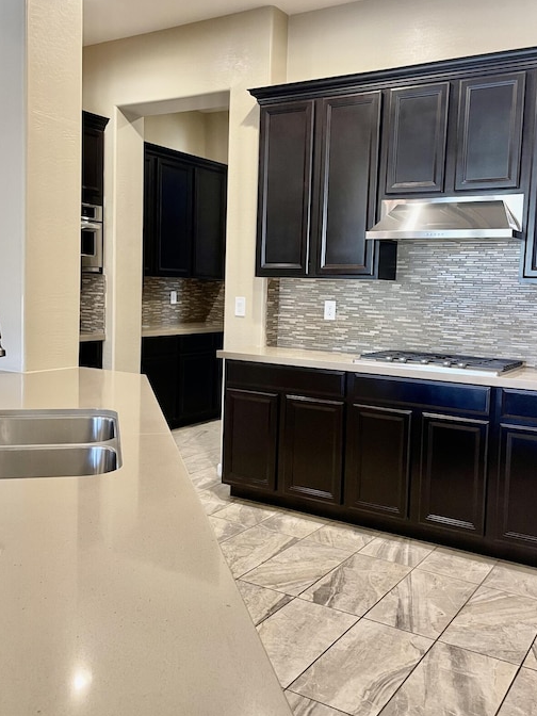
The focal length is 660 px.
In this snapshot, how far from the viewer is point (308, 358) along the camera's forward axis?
379cm

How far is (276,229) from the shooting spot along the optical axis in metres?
4.04

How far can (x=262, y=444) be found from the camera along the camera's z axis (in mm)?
3988

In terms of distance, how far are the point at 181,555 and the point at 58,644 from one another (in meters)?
0.27

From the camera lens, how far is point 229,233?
437cm

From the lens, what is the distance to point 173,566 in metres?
0.92

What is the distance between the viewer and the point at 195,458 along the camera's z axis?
5.03 metres

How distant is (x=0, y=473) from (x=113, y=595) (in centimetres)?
95

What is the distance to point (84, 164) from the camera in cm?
483

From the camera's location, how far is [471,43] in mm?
3687

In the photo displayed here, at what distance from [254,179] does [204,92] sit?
29.4 inches

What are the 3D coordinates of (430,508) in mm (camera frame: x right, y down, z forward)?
(846, 784, 3457)

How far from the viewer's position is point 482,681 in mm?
2281

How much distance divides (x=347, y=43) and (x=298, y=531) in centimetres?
298

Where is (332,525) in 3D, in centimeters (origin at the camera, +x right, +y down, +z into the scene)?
(36, 95, 375)

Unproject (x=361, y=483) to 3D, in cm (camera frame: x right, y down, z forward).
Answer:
(52, 69, 366)

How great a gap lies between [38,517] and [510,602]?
243 centimetres

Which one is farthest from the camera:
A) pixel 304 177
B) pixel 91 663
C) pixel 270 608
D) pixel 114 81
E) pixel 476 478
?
pixel 114 81

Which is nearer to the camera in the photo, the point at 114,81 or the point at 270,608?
the point at 270,608

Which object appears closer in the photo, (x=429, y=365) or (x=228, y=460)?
(x=429, y=365)

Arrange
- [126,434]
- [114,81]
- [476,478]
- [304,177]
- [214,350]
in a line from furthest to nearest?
1. [214,350]
2. [114,81]
3. [304,177]
4. [476,478]
5. [126,434]

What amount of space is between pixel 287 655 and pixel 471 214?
2275 mm

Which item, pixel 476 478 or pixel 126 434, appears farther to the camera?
pixel 476 478
